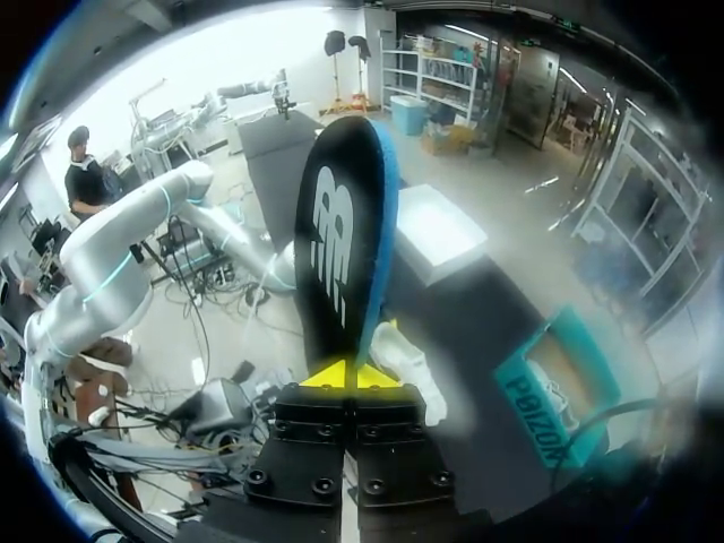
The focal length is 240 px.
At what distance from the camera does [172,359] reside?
1336 millimetres

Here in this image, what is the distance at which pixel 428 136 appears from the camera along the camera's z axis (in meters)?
2.820

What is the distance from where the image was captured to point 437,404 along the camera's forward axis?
0.470 m

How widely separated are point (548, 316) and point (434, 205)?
155.2 centimetres

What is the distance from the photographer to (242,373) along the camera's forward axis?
1.293 meters

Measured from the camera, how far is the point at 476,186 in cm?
249.8

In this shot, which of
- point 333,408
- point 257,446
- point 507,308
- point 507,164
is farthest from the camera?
point 507,164

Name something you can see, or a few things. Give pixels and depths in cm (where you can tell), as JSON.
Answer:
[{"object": "shoe", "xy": [410, 364], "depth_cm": 47.9}, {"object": "insole", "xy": [341, 250]}]

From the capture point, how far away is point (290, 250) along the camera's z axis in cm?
61.3

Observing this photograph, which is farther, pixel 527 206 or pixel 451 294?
pixel 527 206

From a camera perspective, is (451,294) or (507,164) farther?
(507,164)

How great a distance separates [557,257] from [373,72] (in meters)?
4.718

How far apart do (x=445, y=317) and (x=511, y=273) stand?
1.528m

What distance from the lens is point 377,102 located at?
4.277 metres

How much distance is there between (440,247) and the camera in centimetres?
71.1

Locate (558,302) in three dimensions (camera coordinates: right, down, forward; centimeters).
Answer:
(179.0, 25.0, 151.7)

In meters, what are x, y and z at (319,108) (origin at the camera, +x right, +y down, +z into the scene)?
(-0.704, -3.362, 3.959)

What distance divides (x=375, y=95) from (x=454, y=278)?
5.159m
